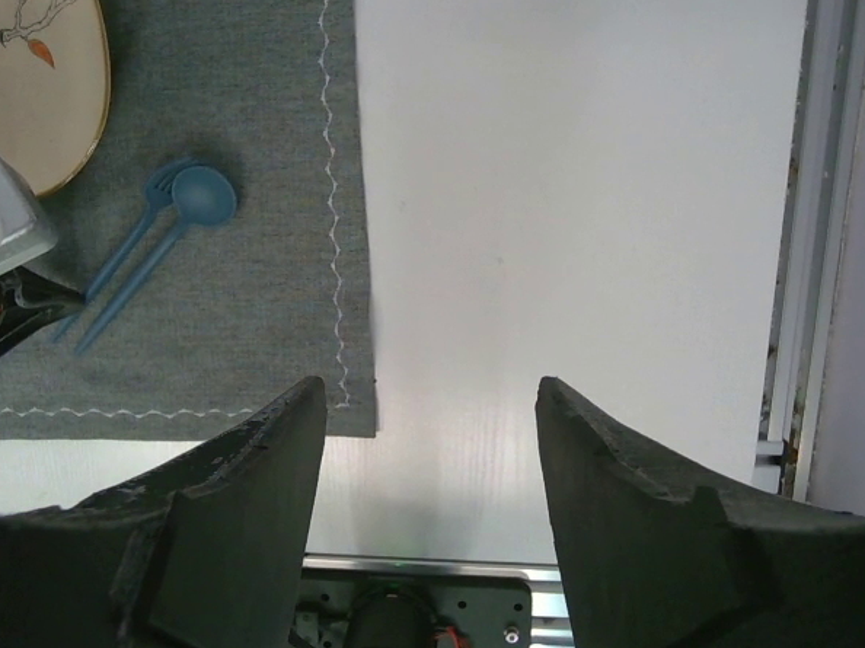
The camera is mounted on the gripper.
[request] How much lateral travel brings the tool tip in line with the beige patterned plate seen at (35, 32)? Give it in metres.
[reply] 0.249 left
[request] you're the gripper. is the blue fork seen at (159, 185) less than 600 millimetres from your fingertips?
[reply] Yes
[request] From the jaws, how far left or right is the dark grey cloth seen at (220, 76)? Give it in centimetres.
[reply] 13.5 left
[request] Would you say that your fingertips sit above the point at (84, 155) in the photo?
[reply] No
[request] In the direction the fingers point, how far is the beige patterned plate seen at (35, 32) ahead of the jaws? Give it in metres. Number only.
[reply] 0.286
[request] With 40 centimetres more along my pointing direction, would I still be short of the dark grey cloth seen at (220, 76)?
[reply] No
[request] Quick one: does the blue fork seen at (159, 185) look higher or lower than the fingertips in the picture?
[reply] Higher
